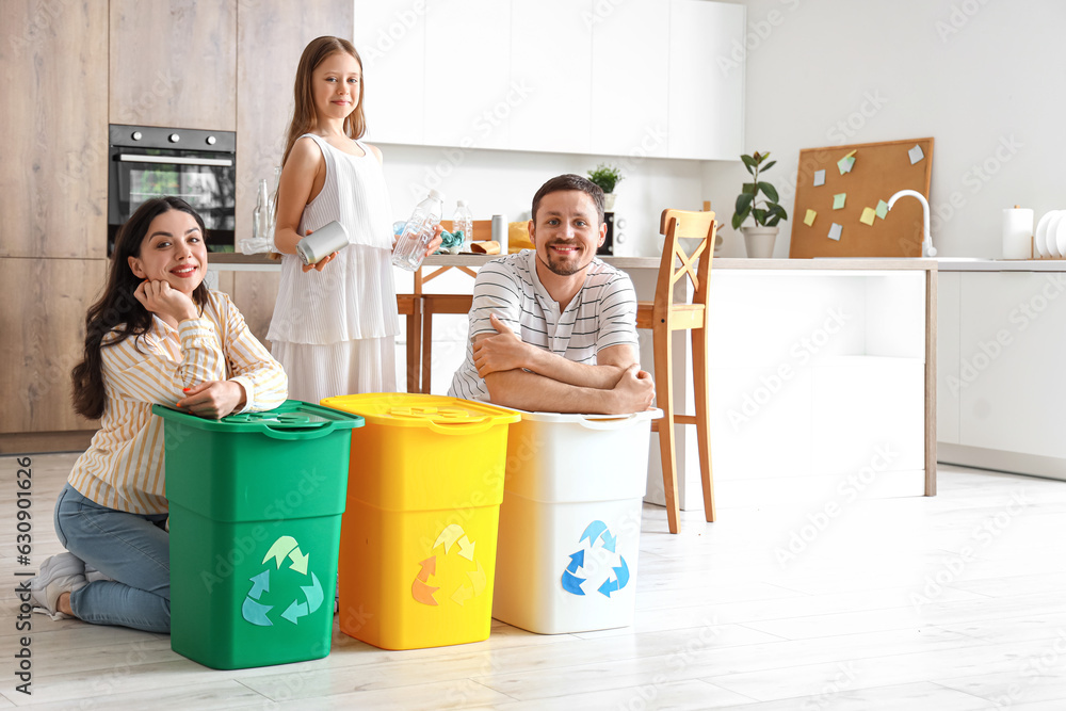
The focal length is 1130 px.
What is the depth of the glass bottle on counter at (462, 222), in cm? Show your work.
Endpoints: (463, 200), (463, 247)
Real size ≈ 15.9 cm
Apparent size = 247 − 200 = 47 px
Distance from the camera = focal length × real size / apparent size = 1130 × 15.9 / 47 = 382.3 cm
